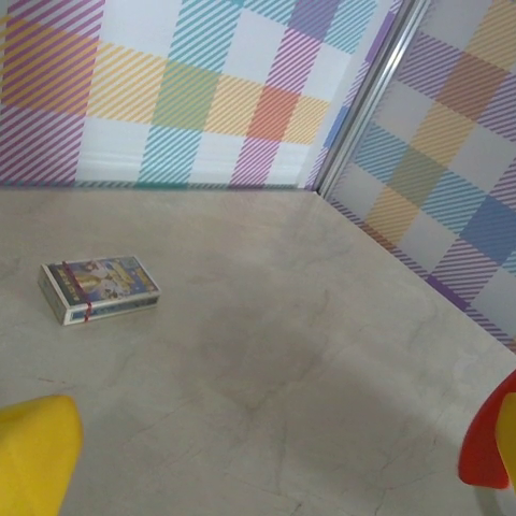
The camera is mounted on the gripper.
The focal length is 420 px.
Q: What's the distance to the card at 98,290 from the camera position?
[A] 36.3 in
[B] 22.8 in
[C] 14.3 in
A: C
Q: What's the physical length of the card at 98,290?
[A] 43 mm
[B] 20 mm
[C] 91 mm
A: C
